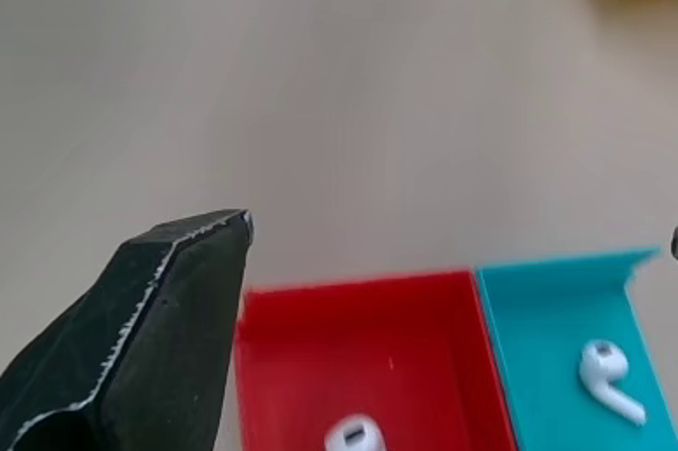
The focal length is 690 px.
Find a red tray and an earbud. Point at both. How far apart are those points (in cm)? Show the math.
Red tray: pixel (394, 350), depth: about 22.6 cm
Earbud: pixel (603, 364), depth: about 23.7 cm
Difference across the image: about 7.2 cm
Depth difference = 23.7 - 22.6 = 1.1 cm
Straight-line distance = sqrt(difference across the image^2 + depth difference^2) = sqrt(7.2^2 + 1.1^2) = 7.3 cm
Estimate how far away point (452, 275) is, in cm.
21.6
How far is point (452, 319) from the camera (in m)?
0.228
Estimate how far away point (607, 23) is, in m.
0.341
